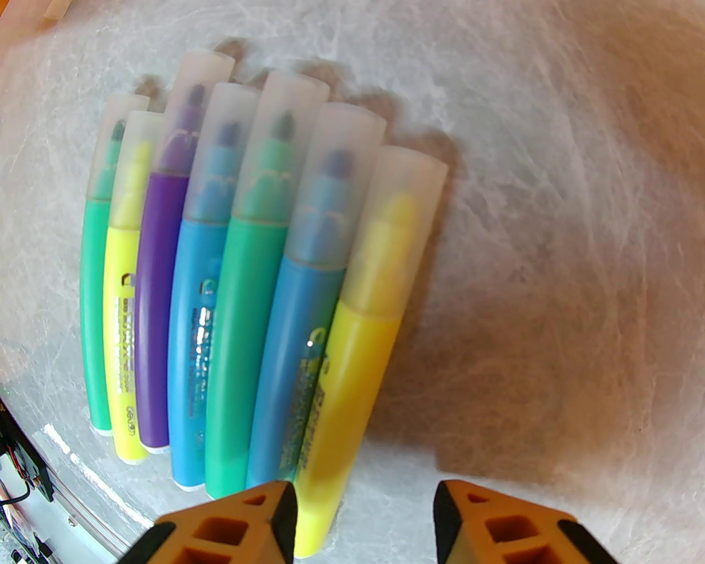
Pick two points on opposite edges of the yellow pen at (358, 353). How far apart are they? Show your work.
Real size ≈ 1.5 cm
Endpoints: (326, 345), (388, 362)
Size in the image = sqrt((388 - 326)^2 + (362 - 345)^2) = 64 px
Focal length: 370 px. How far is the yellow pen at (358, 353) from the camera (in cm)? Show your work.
Depth = focal length * real size / size in the image = 370 * 1.5 / 64 = 8.7 cm
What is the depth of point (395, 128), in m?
0.079
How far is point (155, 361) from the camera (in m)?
0.099
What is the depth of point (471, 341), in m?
0.088
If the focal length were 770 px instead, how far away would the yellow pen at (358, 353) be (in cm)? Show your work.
Depth = focal length * real size / size in the image = 770 * 1.5 / 64 = 18.0 cm
